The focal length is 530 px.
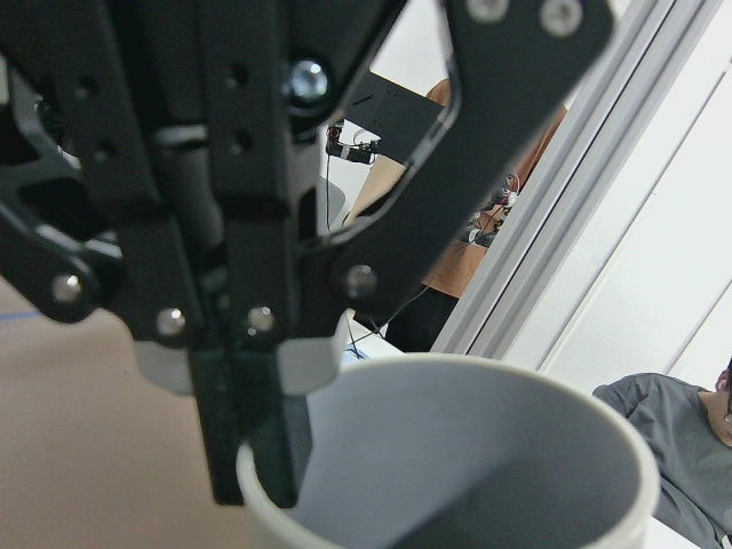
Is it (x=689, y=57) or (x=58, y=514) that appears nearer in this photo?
(x=58, y=514)

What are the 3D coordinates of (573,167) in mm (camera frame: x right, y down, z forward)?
(173, -89, 445)

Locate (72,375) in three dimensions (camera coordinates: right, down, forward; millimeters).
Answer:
(-279, 98, 500)

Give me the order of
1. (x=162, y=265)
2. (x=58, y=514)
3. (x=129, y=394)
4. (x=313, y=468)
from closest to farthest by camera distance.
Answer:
(x=162, y=265), (x=313, y=468), (x=58, y=514), (x=129, y=394)

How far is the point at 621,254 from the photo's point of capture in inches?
85.22

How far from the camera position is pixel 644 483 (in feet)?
0.374

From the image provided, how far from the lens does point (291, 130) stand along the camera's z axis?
86 mm

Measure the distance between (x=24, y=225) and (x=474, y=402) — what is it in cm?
11.9

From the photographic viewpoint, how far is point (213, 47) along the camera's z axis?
79 mm

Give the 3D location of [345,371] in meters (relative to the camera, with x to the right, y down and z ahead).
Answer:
(-0.006, 0.029, 0.155)

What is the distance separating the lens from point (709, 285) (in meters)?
2.061

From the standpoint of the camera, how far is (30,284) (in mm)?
98

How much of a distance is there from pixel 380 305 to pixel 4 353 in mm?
516

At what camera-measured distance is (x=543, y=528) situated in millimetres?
142

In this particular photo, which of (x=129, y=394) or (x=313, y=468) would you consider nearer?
(x=313, y=468)

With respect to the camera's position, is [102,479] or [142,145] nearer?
[142,145]

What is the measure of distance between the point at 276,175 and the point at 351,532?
4.34 inches

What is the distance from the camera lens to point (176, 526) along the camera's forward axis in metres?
0.400

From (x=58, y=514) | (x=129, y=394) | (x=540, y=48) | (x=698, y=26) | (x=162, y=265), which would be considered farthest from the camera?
(x=129, y=394)

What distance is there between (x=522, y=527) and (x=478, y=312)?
13.47 inches

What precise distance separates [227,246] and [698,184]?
2379 mm

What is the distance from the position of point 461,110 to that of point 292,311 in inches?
1.88

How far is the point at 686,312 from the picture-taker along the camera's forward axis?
2.095m
